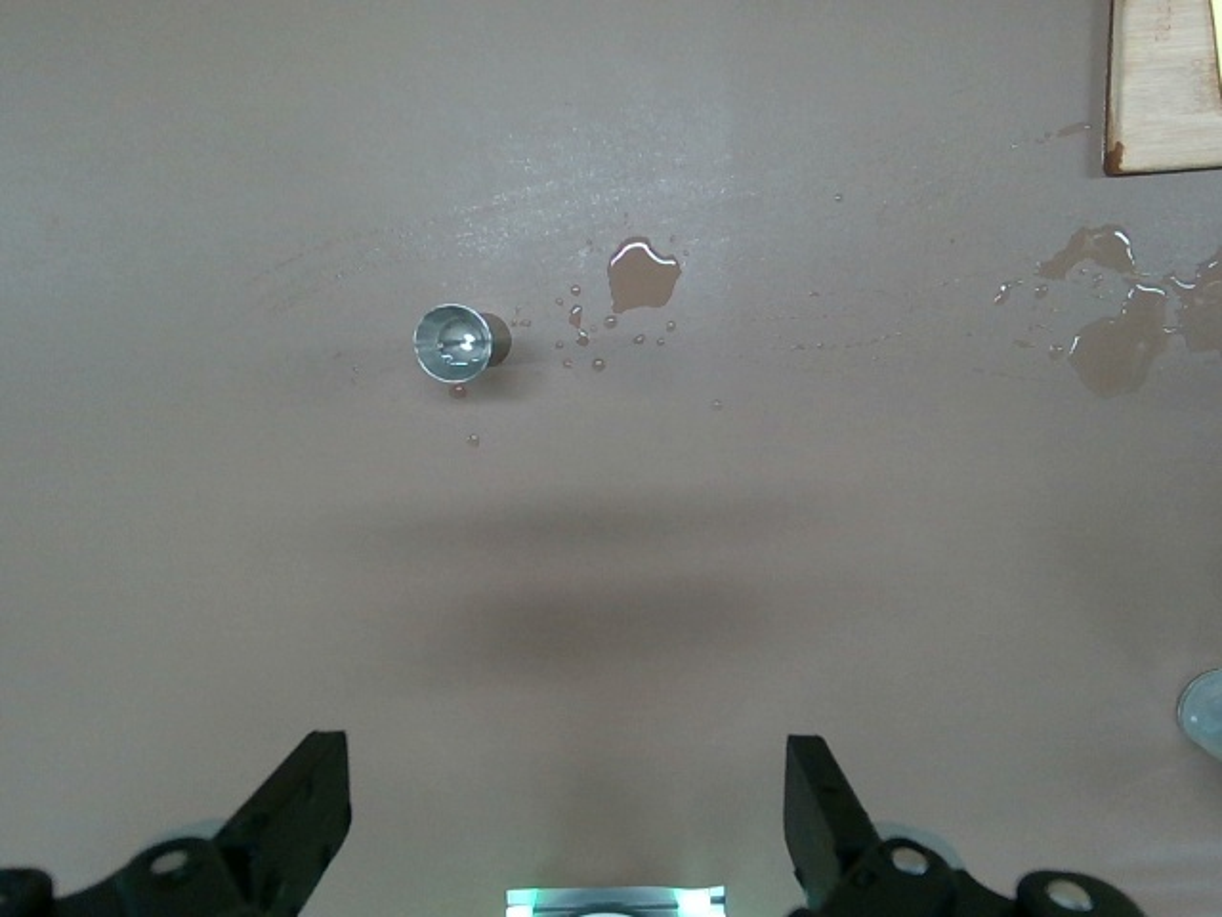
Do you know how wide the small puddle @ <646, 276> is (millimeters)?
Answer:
56 mm
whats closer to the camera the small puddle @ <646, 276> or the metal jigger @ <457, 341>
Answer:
The metal jigger
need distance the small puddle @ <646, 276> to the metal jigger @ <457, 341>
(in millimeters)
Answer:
167 mm
